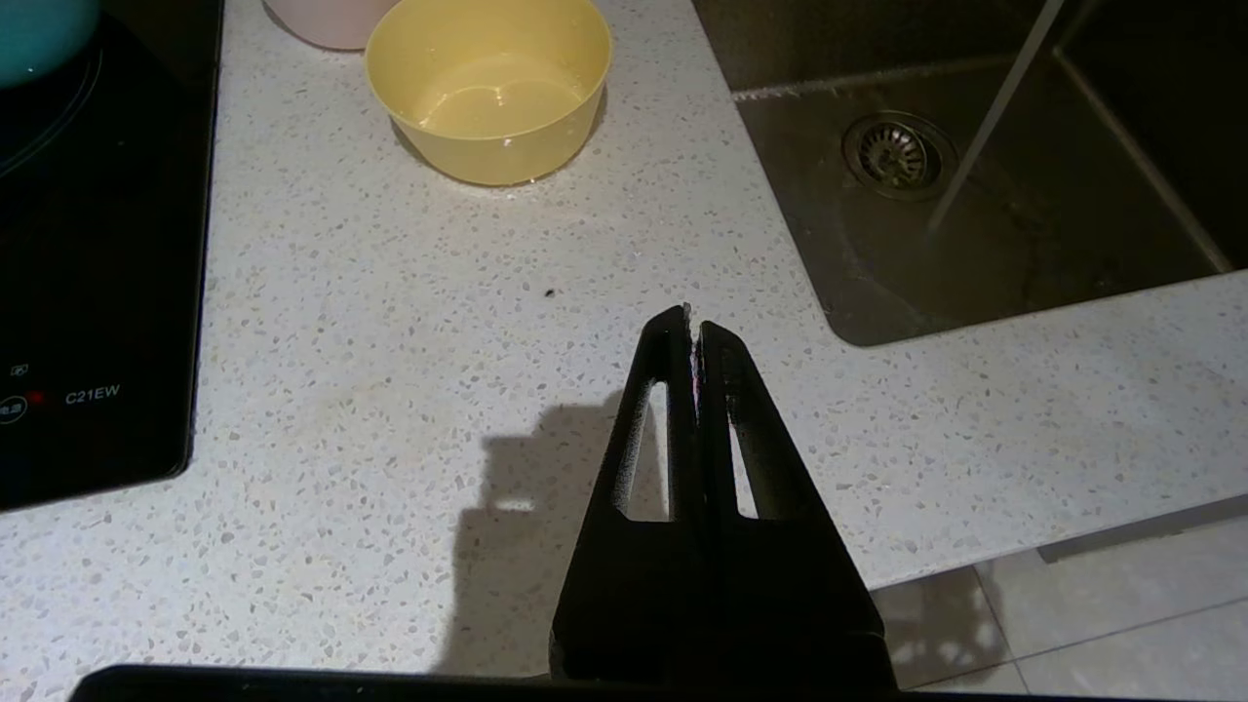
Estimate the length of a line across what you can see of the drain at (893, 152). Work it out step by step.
Physical size ~ 10.6 cm
Opposite edges: (848, 130), (946, 179)
Size in the image = sqrt((946 - 848)**2 + (179 - 130)**2) = 110 px
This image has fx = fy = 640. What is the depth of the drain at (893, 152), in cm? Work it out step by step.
Distance from the camera = focal length * physical size / size in the image = 640 * 10.6 / 110 = 61.7 cm
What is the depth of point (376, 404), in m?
0.274
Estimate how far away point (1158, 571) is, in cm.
98.6
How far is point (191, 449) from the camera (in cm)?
26.4
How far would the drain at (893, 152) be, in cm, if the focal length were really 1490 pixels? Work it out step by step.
Distance from the camera = focal length * physical size / size in the image = 1490 * 10.6 / 110 = 143.6 cm
